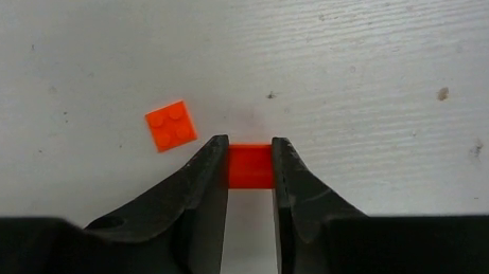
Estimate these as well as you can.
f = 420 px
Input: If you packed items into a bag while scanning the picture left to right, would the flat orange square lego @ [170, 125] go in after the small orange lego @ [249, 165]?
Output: No
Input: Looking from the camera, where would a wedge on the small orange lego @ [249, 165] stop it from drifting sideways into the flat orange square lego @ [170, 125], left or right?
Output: Left
